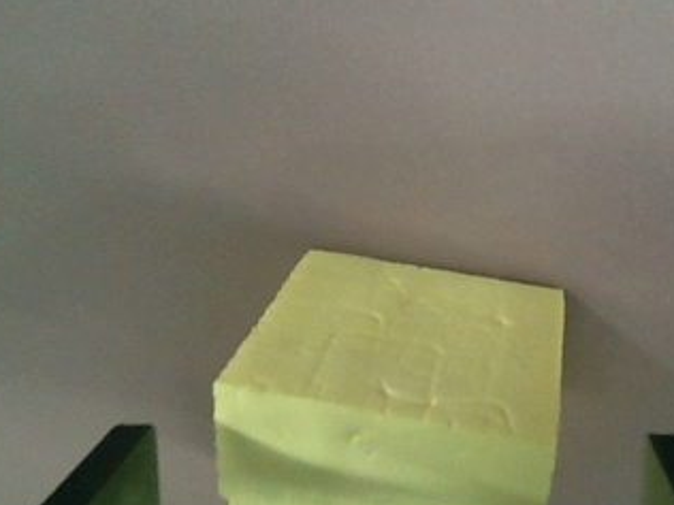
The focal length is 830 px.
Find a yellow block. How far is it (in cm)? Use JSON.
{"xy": [389, 403], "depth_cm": 14.9}
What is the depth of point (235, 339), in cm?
21.2
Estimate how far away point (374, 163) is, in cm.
19.0
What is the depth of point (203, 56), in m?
0.187
